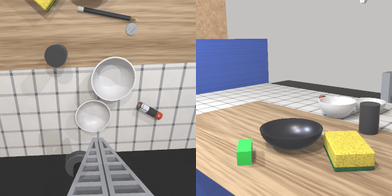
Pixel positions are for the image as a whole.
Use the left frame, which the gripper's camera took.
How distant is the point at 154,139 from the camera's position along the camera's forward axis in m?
0.490

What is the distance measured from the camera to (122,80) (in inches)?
15.71

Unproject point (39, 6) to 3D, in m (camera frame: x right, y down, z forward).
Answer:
(-0.126, -0.196, 0.322)

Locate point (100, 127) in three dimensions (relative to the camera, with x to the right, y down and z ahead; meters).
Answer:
(0.006, 0.078, 0.422)

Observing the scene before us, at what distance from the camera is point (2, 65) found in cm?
35.0

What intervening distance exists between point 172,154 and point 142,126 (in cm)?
145.2

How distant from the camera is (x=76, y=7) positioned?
0.335 meters

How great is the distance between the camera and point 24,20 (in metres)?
0.327

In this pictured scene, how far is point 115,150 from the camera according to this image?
486 millimetres

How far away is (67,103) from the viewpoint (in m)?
0.410

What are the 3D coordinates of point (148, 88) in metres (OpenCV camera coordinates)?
(0.129, -0.025, 0.428)

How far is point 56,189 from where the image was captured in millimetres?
1661

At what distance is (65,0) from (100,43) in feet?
0.382

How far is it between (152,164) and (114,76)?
1582 millimetres

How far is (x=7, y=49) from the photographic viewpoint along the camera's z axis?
0.341 m
